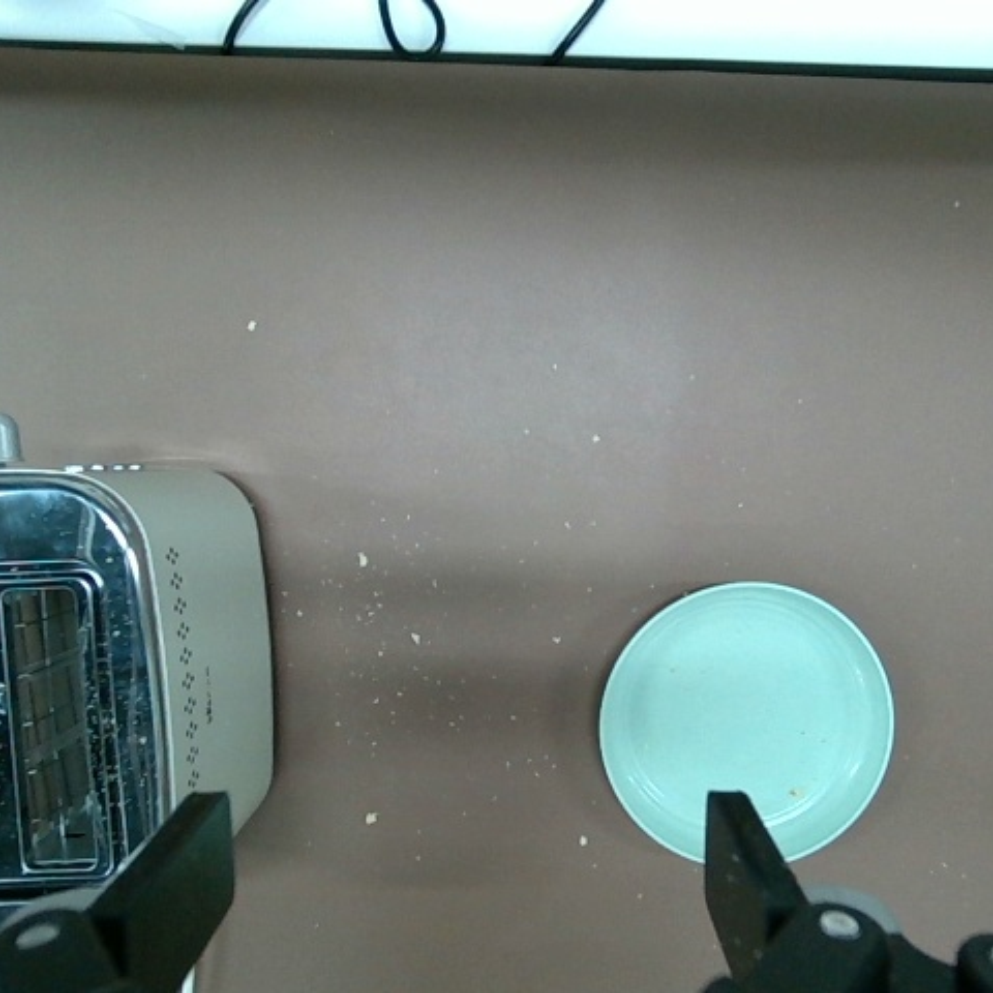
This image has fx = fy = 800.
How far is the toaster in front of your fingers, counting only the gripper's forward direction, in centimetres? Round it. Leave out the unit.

24

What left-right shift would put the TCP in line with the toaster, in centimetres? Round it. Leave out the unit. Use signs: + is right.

-23

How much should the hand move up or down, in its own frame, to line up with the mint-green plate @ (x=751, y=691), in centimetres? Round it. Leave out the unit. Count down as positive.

+10

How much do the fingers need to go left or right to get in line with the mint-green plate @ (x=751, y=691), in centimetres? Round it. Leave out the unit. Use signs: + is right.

+17

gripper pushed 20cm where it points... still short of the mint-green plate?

yes

